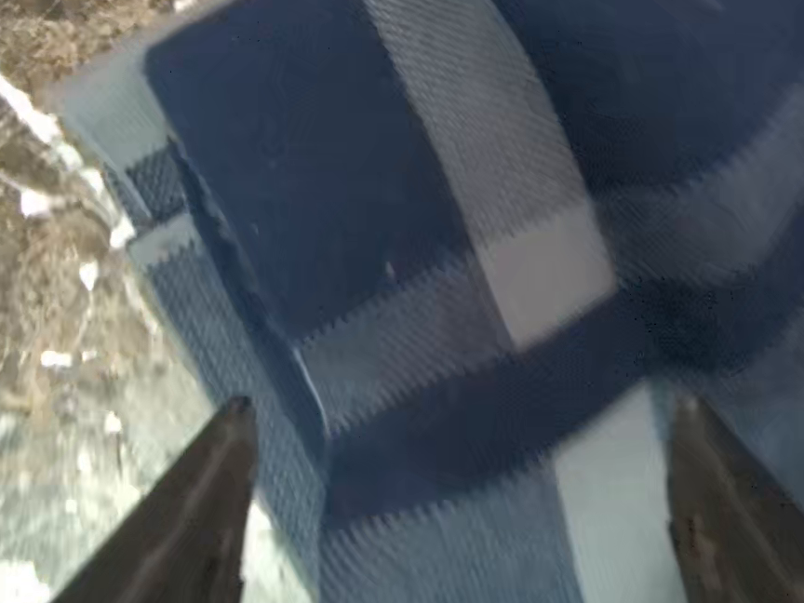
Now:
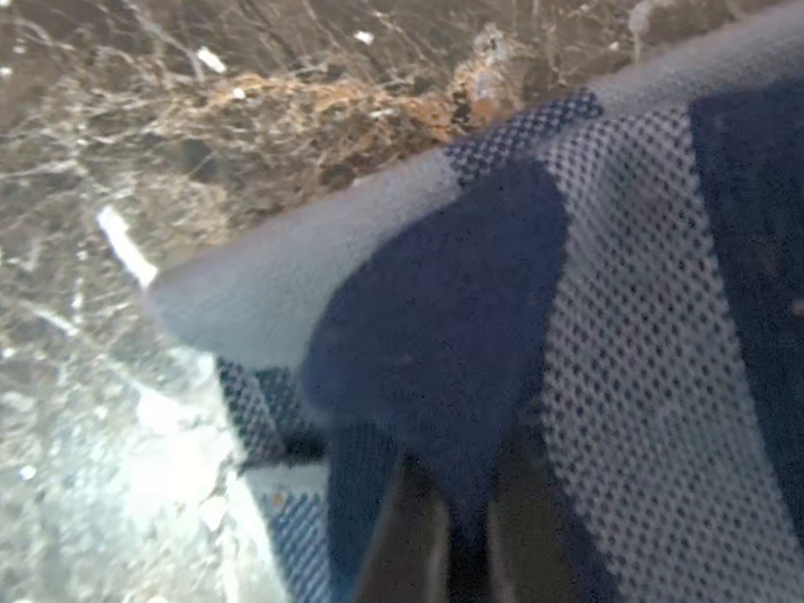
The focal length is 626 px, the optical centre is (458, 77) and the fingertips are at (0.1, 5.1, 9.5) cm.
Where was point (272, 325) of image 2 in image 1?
[135, 116]
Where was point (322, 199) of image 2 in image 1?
[152, 20]
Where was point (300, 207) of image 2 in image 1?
[134, 29]
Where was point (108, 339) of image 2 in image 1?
out of view
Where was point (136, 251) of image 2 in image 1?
[5, 81]
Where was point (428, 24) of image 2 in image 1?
out of view
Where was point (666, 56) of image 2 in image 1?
out of view
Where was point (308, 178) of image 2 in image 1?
[139, 5]
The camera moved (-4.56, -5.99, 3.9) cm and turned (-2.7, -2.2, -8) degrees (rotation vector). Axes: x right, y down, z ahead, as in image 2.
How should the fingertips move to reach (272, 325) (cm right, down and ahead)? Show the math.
In image 1: (135, 116)
Lens distortion: small
Corrected for the turn = (135, 116) rotated by (2.7, 2.2, 8) degrees = (165, 43)
Disparity in y = 43 - 325 = -282 px
Pixels from centre = 43 - 77 = -34 px
Depth = (focal length * move down - pixels from centre * move ahead) / disparity = (626 * (-5.99) - (-34) * 3.9) / (-282) = (-3749.74 - (-132.6)) / (-282) = -3617.14 / (-282) = 12.8 cm
Right of the camera ~ -3.8 cm
Down from the camera ~ 4.7 cm
From the fingertips = (right, down, depth) - fingertips = (-3.8, 4.7, 12.8) - (0.1, 5.1, 9.5) = (-3.9, -0.4, 3.3) cm
If I closed now, would that point be between the fingertips? no
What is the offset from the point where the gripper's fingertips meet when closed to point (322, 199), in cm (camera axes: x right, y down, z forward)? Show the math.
In image 1: (152, 20)
Lens distortion: small
Corrected for the turn = (152, 20) rotated by (2.7, 2.2, 8) degrees = (192, -49)
Disparity in y = -49 - 199 = -248 px
Pixels from centre = -49 - 77 = -126 px
Depth = (focal length * move down - pixels from centre * move ahead) / disparity = (626 * (-5.99) - (-126) * 3.9) / (-248) = (-3749.74 - (-491.4)) / (-248) = -3258.34 / (-248) = 13.1 cm
Right of the camera ~ -2.9 cm
Down from the camera ~ 2.4 cm
From the fingertips = (right, down, depth) - fingertips = (-2.9, 2.4, 13.1) - (0.1, 5.1, 9.5) = (-3.0, -2.7, 3.6) cm
If I closed now, would that point be between the fingertips? no
